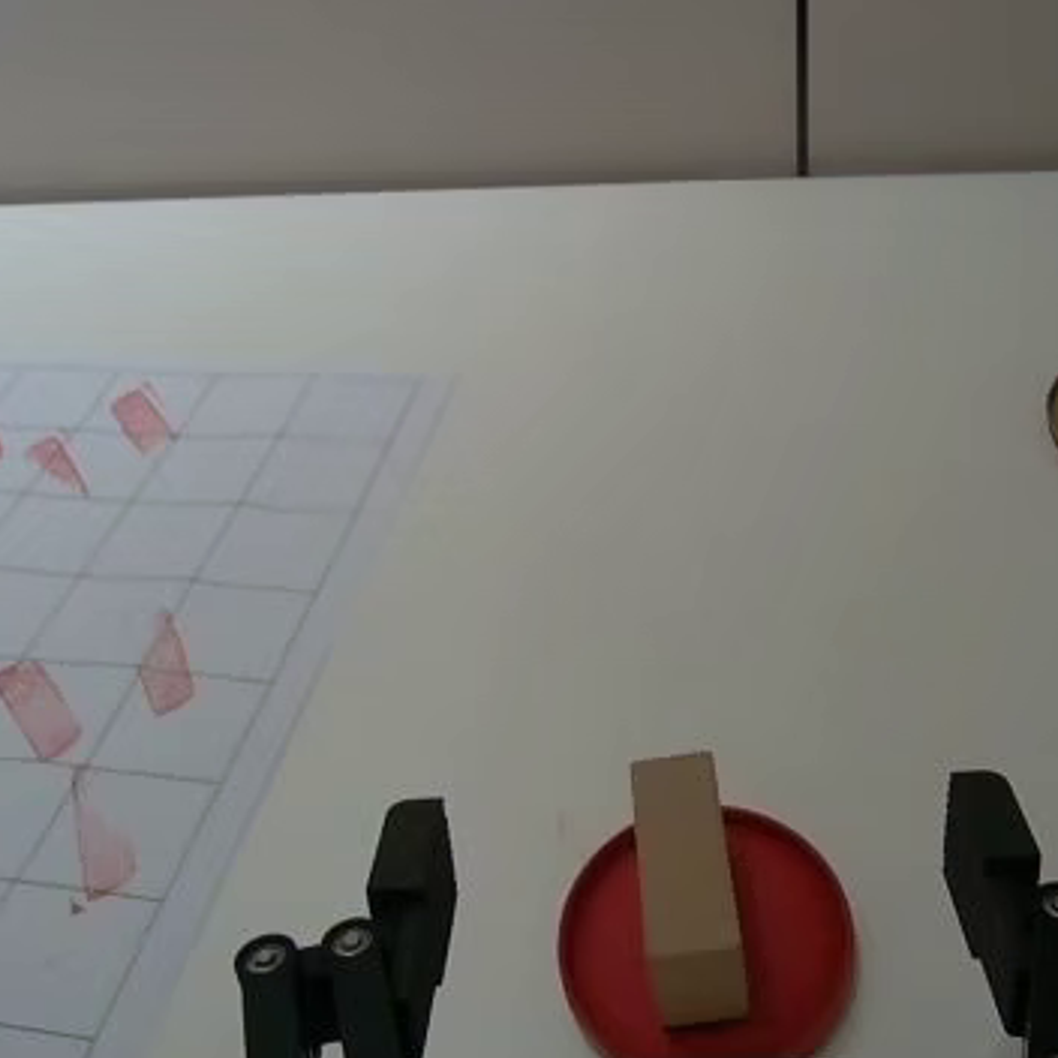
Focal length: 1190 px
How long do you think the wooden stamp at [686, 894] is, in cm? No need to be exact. Around 5 cm
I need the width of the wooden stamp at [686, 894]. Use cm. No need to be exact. Around 2 cm
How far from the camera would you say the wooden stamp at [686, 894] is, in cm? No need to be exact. Around 23 cm
